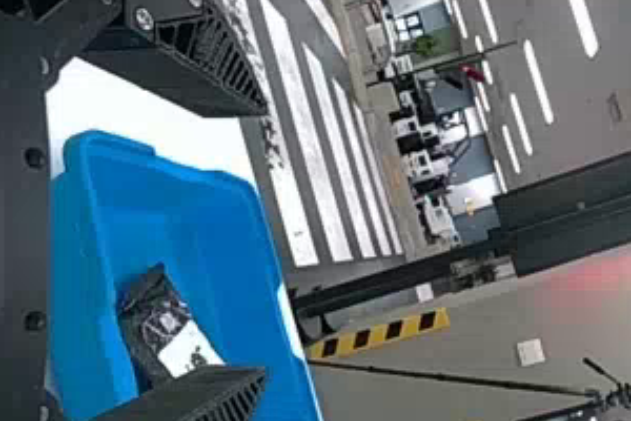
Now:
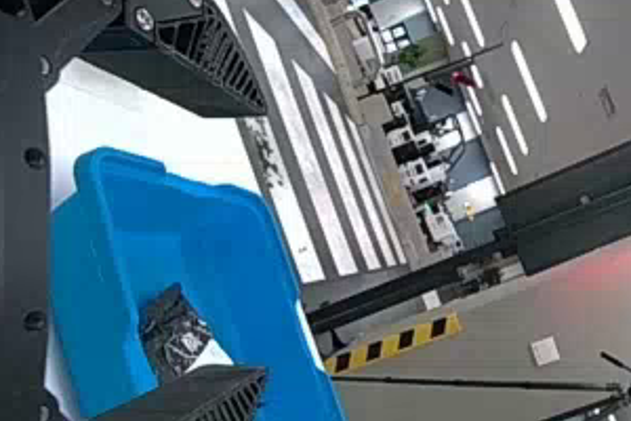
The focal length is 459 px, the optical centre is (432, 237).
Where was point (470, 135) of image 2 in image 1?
[475, 131]
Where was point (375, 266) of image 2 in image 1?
[370, 254]
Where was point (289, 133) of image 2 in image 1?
[294, 118]
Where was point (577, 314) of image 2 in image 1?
[565, 318]
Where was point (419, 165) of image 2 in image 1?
[423, 156]
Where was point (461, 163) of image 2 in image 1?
[465, 157]
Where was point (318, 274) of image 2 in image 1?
[312, 259]
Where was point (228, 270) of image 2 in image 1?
[213, 254]
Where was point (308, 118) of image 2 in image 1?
[314, 104]
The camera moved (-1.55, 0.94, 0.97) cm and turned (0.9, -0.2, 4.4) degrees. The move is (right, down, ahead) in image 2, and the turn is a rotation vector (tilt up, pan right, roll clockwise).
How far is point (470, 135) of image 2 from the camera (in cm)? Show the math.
Match in image 1: (475, 131)
Lens distortion: small
Without the rotation = (475, 131) rotated by (-0.9, 0.2, -4.4) degrees = (469, 135)
Parallax in x = 469 - 470 = -1 px, too small to triangulate
Estimated depth ~ 1014.2 cm
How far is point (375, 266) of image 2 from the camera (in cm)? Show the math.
Match in image 1: (370, 254)
Lens distortion: small
Without the rotation = (370, 254) rotated by (-0.9, 0.2, -4.4) degrees = (373, 266)
Parallax in x = 373 - 375 = -2 px, too small to triangulate
Estimated depth ~ 475.1 cm
